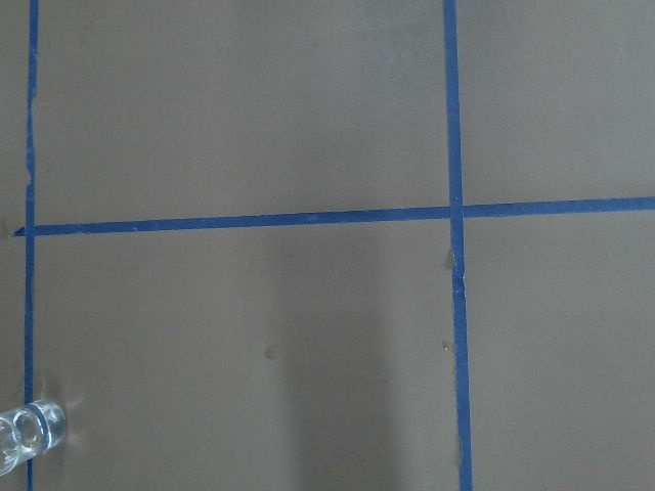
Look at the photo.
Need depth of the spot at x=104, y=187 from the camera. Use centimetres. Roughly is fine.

45 centimetres.

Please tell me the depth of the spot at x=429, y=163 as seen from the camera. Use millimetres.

397 millimetres.

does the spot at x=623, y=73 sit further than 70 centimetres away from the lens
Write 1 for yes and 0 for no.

0

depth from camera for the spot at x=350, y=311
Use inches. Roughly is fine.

16 inches.

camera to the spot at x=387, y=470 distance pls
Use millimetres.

392 millimetres.

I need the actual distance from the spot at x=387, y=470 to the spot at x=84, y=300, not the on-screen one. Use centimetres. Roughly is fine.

31 centimetres.

